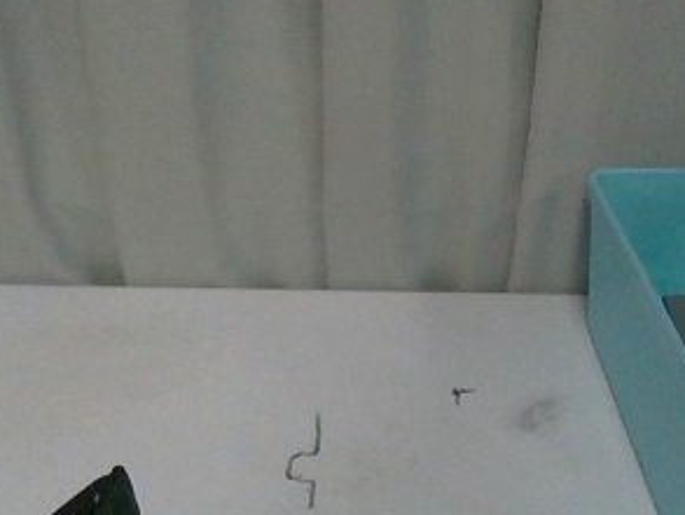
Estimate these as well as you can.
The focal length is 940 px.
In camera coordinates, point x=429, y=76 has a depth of 530mm.
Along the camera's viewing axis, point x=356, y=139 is 555mm out.
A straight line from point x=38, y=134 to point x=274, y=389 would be 211mm long.
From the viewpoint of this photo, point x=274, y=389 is 537mm away.
